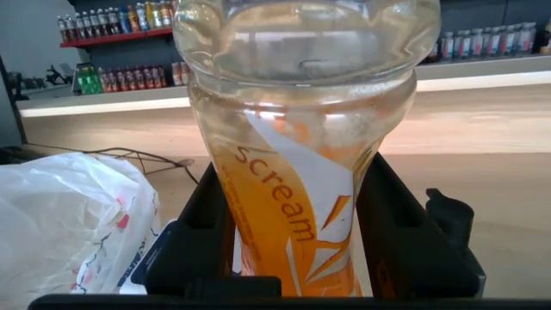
(1) depth of point (148,83)
(in centimeters) Round it.
Solution: 213 cm
(2) Let me know how far beyond point (499,148) point (101,88) sits along the viewing direction. (in centimeters) Round it.
Solution: 163 cm
(3) How far back from the lens is point (160,30) in centimeters? Round it.
Solution: 199 cm
(4) Calculate the distance from point (148,83) to point (431,82). (in centimeters) Round it.
Solution: 211 cm
(5) For this image, determine the depth of point (465,158). (in centimeters) Round it.
Solution: 51 cm
(6) Depth estimate for point (472,156), please. (in centimeters) Round it.
Solution: 52 cm
(7) what depth is point (431,82) at
(in centimeters) Round it.
Solution: 47 cm
(8) Based on this photo, what's the distance between point (472,156) and point (465,158) in centimeters? Round it.
Solution: 2 cm
